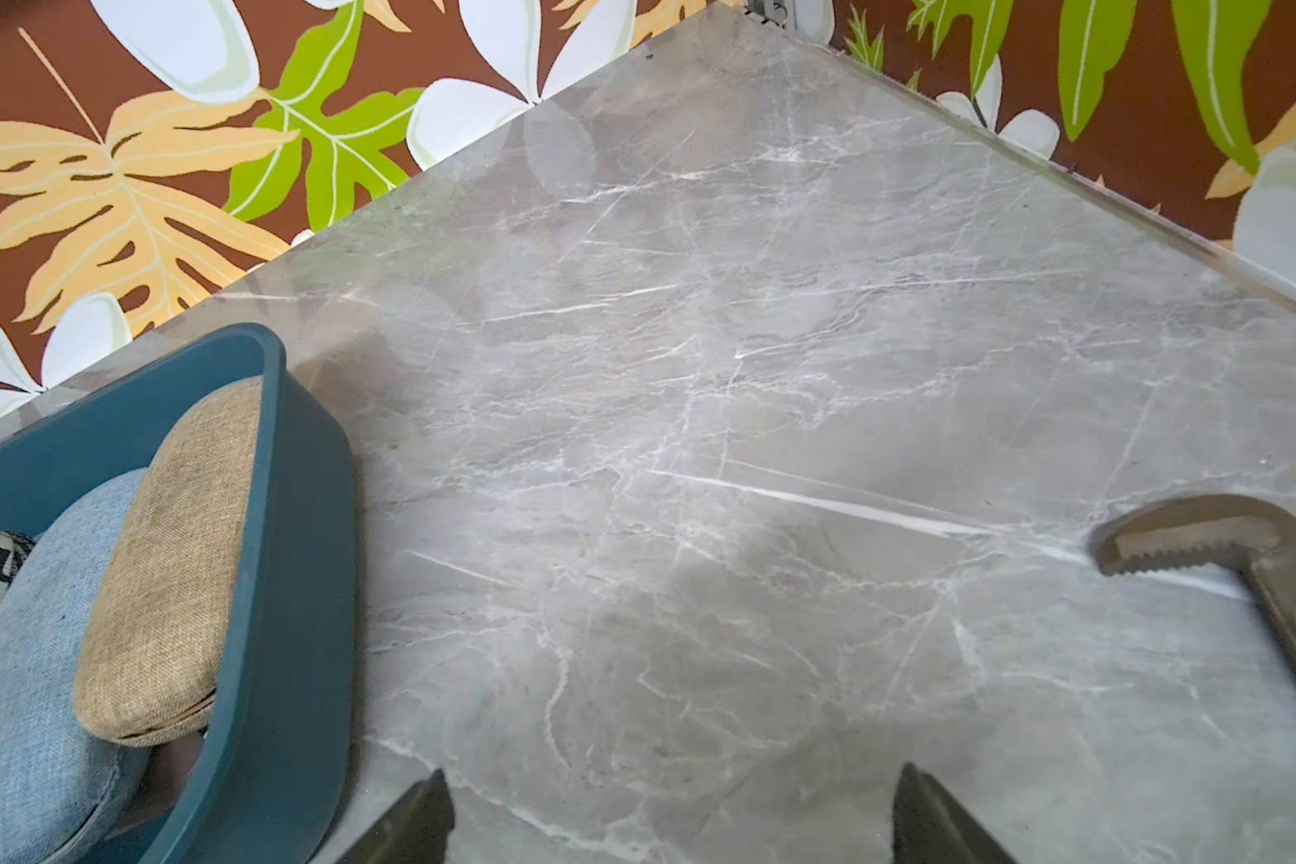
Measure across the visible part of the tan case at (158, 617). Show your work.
True size ≈ 14.4 cm
Edges: (133, 745), (202, 399)
Apparent size = √((202 - 133)² + (745 - 399)²) = 353 px
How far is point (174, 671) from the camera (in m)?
0.174
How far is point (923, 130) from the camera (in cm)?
31.4
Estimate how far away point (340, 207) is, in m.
0.496
